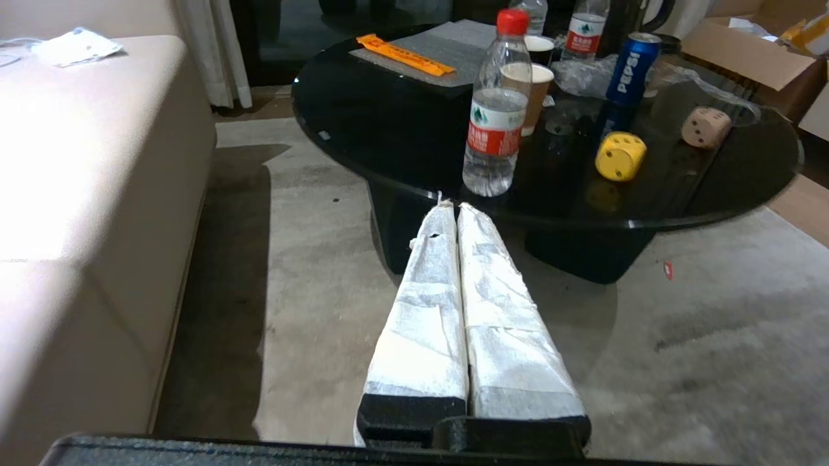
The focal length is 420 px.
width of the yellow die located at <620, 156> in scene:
5.8 centimeters
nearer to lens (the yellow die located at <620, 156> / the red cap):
The red cap
